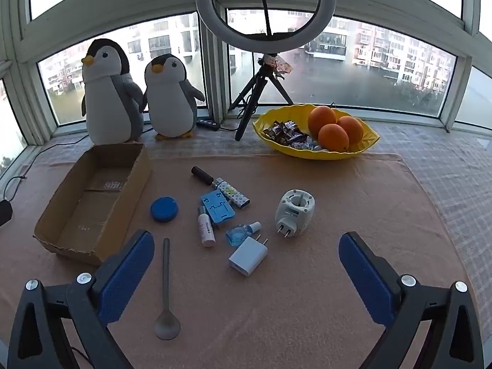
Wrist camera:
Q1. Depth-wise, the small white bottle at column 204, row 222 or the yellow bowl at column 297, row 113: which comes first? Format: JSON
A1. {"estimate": "small white bottle"}

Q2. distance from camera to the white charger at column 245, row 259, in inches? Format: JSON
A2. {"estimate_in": 11.1}

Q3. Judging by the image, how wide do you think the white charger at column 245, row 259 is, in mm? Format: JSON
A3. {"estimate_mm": 36}

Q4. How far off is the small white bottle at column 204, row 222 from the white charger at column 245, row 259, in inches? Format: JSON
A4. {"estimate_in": 3.6}

